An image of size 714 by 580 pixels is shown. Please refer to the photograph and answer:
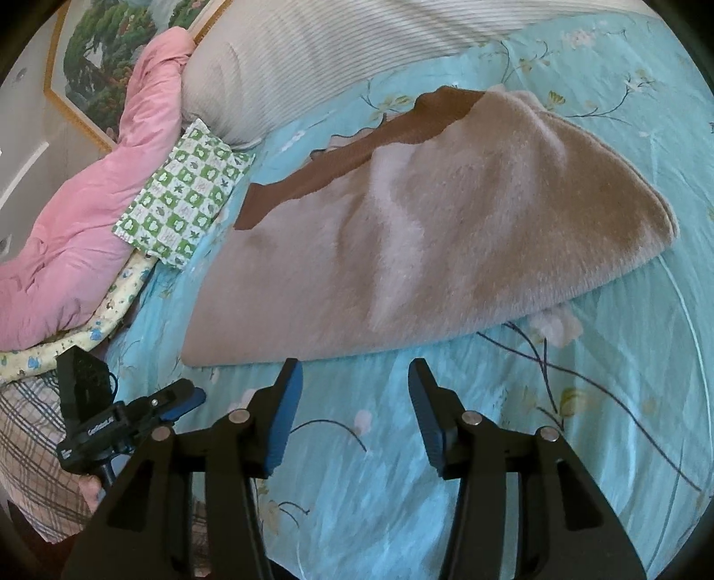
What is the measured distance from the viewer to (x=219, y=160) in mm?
556

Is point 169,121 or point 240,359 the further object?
point 169,121

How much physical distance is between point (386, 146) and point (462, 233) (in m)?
0.141

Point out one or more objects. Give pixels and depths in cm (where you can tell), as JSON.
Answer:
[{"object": "pink quilt", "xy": [89, 200]}, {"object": "green checked cloth", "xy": [187, 192], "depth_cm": 52.6}, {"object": "plaid cloth", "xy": [31, 446]}]

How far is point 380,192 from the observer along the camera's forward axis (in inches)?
8.95

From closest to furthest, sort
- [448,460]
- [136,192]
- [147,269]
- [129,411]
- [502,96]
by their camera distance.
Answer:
1. [448,460]
2. [129,411]
3. [502,96]
4. [136,192]
5. [147,269]

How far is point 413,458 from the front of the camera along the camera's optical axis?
0.443 ft

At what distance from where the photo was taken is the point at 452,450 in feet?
0.227

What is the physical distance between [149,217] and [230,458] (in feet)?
2.073

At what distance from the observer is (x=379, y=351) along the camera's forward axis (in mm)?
184

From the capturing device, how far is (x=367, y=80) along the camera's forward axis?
419mm

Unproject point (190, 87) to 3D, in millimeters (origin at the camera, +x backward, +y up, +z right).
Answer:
(-453, 536, -411)

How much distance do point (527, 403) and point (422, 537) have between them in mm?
89

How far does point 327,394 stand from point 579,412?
158 mm

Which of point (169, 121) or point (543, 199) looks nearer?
point (543, 199)

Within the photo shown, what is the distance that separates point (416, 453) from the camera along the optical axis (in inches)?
5.37

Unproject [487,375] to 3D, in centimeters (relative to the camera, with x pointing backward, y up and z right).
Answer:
(-13.6, -4.0, 7.2)

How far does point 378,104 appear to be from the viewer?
1.185ft
